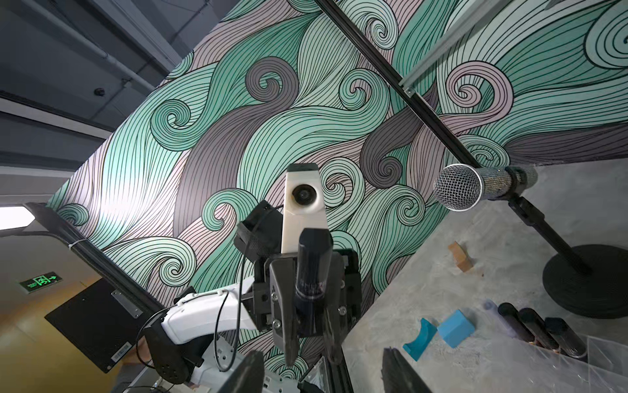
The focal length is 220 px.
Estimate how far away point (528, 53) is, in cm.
43.3
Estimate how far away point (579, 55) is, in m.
0.382
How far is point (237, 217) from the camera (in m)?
0.689
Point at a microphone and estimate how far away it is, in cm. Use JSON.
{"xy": [465, 184], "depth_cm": 25.5}
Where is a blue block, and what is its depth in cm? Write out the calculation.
Position in the image: (456, 328)
Edge pixels: (443, 339), (467, 319)
Apparent size = √((467 - 443)² + (339 - 319)²) = 31 px
Real size ≈ 5.5 cm
Depth = focal length · real size / apparent size = 220 · 5.5 / 31 = 39.0 cm
